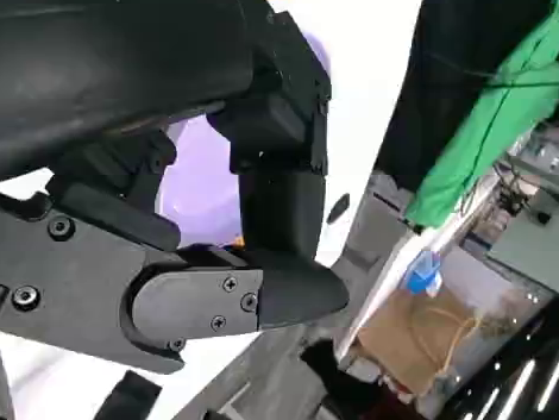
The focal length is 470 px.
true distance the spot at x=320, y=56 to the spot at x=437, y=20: 47 cm
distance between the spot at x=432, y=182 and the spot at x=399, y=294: 58 cm
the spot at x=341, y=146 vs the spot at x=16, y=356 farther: the spot at x=341, y=146
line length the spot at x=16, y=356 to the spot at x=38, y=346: 2 cm
